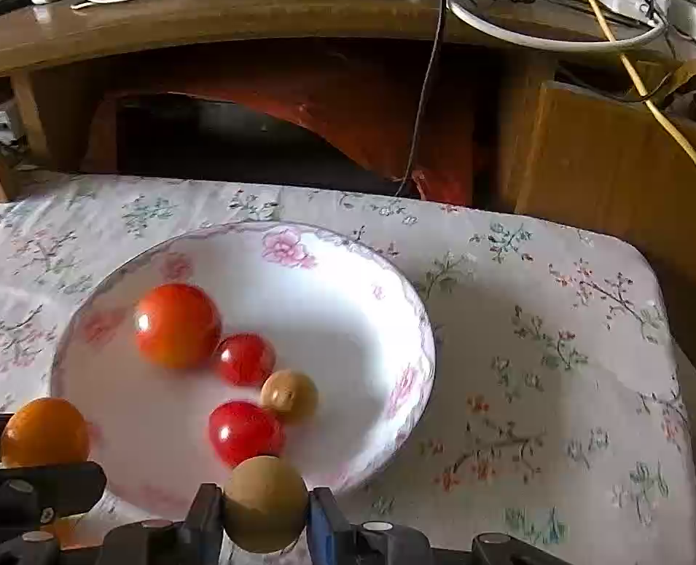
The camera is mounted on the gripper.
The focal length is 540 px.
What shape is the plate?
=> Round
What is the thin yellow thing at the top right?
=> A cable
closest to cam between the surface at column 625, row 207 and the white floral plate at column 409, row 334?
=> The white floral plate at column 409, row 334
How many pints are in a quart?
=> There are two pints in a quart.
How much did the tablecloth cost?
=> I can't tell its price from the photo.
